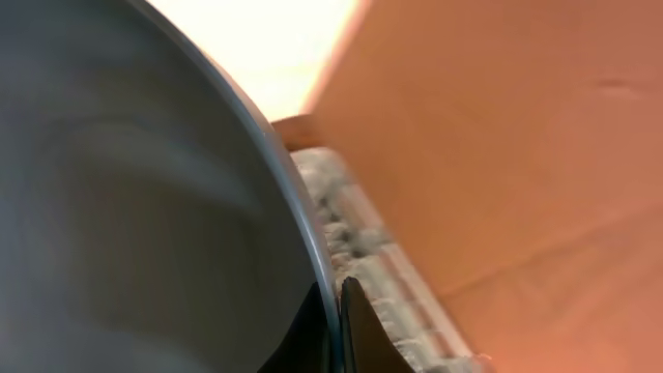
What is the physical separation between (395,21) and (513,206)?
0.277 meters

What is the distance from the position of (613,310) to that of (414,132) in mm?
303

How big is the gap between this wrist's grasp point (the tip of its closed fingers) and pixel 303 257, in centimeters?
2.3

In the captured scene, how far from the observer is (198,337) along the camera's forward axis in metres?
0.129

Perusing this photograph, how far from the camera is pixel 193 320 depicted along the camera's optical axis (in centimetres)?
12.9

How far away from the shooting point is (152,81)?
0.113 metres

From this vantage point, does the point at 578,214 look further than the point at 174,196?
Yes

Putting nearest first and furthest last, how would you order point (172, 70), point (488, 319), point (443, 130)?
point (172, 70)
point (443, 130)
point (488, 319)

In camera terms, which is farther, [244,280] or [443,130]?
[443,130]

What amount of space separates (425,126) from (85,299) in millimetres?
407

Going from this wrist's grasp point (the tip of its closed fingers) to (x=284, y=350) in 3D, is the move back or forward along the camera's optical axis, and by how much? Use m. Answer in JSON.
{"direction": "back", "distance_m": 0.036}

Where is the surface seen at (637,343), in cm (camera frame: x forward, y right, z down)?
(36.2, 33.5, 17.2)

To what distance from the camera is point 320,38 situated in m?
0.505

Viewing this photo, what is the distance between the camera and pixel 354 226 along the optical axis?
0.448m

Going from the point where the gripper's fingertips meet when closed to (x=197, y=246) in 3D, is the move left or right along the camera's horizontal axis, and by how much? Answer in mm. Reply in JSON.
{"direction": "left", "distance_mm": 48}

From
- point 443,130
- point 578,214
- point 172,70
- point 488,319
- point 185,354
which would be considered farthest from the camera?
point 488,319

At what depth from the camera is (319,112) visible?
580 millimetres

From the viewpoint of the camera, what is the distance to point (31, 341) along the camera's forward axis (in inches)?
5.27

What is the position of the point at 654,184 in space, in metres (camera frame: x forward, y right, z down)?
(0.307, 0.300, 0.000)

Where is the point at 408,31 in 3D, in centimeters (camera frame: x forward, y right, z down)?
(42.6, 10.2, -19.5)

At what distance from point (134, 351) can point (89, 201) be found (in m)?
0.062

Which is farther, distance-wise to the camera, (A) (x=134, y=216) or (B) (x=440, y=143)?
(B) (x=440, y=143)

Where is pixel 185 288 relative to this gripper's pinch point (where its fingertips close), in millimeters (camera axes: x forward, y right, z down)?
(33, -54, 5)

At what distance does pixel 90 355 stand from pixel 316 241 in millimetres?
121

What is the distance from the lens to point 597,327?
0.385 meters

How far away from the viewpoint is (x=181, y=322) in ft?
0.427

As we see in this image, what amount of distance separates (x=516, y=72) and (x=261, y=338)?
0.366 m
